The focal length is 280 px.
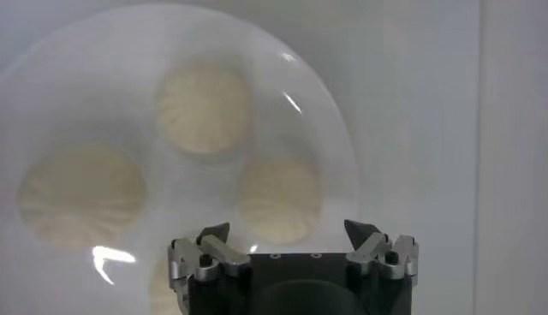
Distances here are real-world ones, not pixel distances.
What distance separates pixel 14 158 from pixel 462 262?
0.474m

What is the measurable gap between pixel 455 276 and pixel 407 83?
25.0cm

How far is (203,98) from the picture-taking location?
0.252 m

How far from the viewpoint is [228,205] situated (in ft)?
0.862

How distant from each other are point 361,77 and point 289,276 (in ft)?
0.784

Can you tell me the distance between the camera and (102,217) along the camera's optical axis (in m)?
0.230

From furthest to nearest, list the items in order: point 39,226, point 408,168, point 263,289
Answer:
point 408,168 > point 39,226 > point 263,289

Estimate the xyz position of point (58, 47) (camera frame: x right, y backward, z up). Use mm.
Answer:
(-159, -204, 84)

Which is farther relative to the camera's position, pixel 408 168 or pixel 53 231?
pixel 408 168

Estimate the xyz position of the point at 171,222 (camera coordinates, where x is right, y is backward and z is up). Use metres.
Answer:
(-0.092, -0.248, -0.052)

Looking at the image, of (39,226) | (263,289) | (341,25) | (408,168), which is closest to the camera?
(263,289)

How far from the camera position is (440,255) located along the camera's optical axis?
1.134 ft

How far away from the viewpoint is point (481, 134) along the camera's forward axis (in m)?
0.358

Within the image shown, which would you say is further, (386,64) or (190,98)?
(386,64)

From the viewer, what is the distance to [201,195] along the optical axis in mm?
256

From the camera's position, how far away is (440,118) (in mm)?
340

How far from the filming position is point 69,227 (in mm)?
221

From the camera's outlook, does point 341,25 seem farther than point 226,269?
Yes

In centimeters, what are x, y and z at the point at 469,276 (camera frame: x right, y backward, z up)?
(25.0, -36.1, -14.6)

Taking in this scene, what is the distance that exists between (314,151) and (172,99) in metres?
0.138

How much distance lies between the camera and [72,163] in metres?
0.221

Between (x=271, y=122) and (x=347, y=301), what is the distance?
0.585 ft

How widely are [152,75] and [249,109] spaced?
3.42 inches
